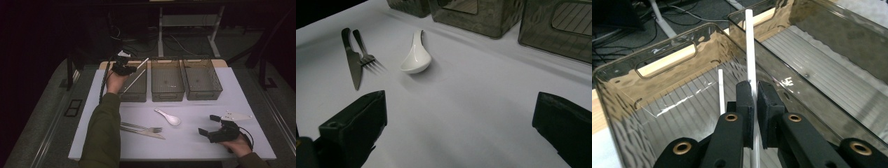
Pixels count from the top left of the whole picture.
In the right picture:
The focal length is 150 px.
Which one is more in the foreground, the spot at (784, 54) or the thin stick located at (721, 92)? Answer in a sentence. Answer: Between the spot at (784, 54) and the thin stick located at (721, 92), the lens is nearest to the thin stick located at (721, 92).
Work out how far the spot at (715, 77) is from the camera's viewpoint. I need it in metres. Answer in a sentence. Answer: The z-distance from the camera to the spot at (715, 77) is 0.26 metres.
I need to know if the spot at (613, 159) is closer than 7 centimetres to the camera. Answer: No
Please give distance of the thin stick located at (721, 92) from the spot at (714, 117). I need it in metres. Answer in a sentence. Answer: Measured point to point, the thin stick located at (721, 92) and the spot at (714, 117) are 0.04 metres apart.
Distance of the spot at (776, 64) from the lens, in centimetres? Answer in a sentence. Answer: From the viewpoint of this photo, the spot at (776, 64) is 19 centimetres away.
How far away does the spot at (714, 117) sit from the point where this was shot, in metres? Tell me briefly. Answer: The spot at (714, 117) sits 0.22 metres from the camera.
